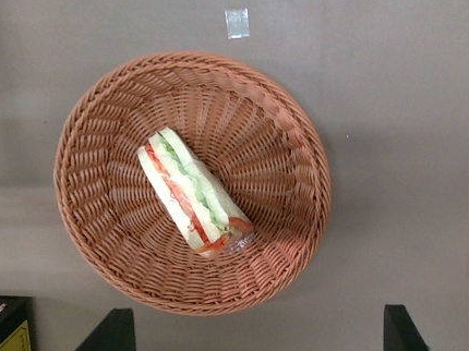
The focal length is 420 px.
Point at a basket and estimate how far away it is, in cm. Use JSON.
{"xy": [239, 121], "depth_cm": 48.2}
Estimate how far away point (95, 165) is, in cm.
48.4
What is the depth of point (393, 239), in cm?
52.1
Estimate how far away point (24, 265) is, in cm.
54.2
